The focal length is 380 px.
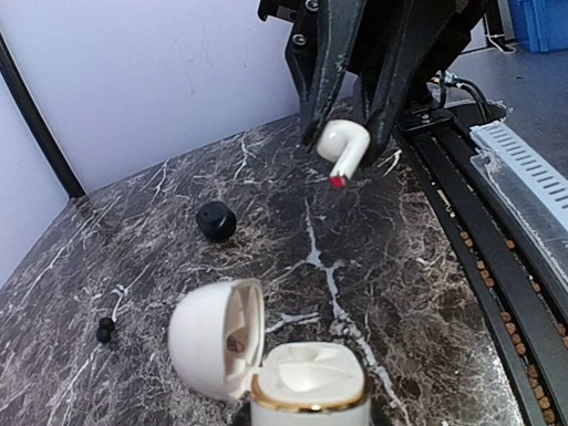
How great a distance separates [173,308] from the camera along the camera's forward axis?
1.114 ft

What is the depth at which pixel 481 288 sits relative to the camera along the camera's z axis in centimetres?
23.0

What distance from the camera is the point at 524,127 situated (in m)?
0.362

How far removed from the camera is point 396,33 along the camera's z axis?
12.3cm

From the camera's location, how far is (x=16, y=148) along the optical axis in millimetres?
706

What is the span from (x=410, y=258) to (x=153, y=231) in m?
0.344

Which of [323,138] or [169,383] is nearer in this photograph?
[323,138]

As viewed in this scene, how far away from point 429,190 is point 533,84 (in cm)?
28.9

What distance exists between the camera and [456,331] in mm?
212

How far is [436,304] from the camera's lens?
23.6 cm

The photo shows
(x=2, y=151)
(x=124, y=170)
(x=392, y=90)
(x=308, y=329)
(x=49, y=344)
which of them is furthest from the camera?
(x=124, y=170)

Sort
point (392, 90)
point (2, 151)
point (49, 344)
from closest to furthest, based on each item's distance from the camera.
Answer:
point (392, 90)
point (49, 344)
point (2, 151)

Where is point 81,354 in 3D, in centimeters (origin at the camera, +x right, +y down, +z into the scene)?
(-20.5, 14.1, 32.7)

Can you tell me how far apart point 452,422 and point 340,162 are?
0.155m

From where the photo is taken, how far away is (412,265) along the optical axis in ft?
0.902

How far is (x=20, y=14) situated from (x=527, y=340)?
1.016m

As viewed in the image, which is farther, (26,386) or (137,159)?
(137,159)

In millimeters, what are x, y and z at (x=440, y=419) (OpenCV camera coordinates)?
(83, 111, 171)

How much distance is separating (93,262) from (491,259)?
483mm

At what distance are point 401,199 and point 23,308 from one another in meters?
0.527

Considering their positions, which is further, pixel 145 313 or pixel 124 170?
pixel 124 170

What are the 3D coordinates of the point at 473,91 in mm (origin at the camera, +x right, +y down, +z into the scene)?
(255, -166, 453)

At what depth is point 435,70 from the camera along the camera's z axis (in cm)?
17.3
